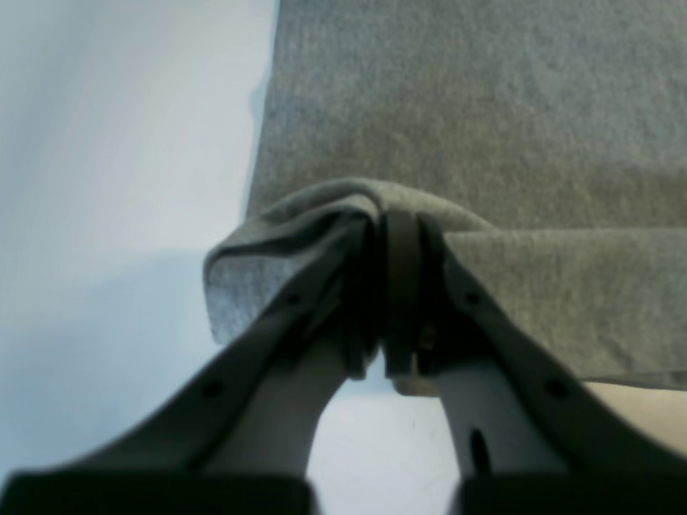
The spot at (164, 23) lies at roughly 251 millimetres from the camera.
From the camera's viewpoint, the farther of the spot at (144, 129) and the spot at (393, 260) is the spot at (144, 129).
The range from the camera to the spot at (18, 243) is 213 millimetres.
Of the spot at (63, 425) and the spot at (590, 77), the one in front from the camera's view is the spot at (63, 425).
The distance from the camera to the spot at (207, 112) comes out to 228 millimetres.
